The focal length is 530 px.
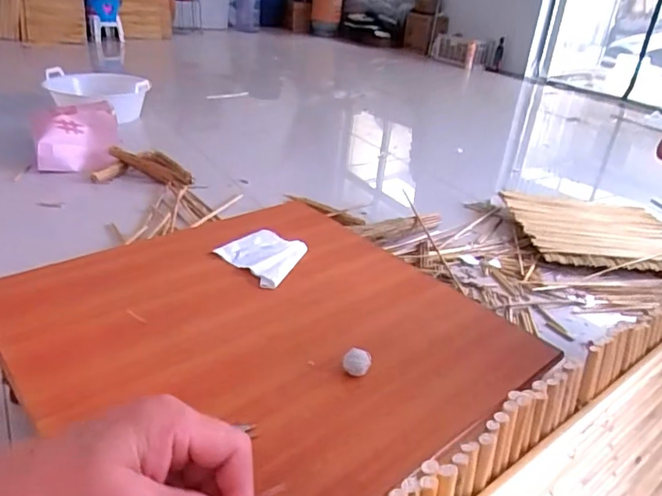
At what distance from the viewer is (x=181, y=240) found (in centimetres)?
104.5

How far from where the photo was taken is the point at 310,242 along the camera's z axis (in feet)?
3.583

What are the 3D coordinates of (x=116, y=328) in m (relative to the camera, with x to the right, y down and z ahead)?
(-0.324, 0.121, 0.802)

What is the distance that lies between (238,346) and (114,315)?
0.204 m

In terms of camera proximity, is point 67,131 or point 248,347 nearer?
point 248,347

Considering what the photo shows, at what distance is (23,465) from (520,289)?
136.7 centimetres

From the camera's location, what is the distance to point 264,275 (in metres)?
0.952

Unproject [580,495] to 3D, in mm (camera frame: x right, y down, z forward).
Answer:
(155, 154, 331)

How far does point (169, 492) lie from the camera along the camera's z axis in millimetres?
240

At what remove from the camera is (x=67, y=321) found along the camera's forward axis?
2.649 feet

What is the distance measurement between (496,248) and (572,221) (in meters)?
0.324

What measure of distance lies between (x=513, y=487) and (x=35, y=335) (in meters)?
0.721

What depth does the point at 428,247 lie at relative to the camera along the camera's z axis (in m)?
1.599

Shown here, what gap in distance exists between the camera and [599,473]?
0.348 metres

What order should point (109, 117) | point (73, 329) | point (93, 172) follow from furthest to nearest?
1. point (109, 117)
2. point (93, 172)
3. point (73, 329)

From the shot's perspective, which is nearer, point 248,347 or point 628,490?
point 628,490

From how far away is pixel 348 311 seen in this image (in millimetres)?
893

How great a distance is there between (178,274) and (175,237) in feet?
0.455

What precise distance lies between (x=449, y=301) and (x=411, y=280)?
9.1cm

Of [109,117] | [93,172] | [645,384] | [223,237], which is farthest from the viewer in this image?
[109,117]

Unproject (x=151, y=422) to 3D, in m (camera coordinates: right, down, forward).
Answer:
(-0.083, 0.081, 0.247)

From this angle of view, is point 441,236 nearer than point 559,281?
No

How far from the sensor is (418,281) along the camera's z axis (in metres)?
1.007
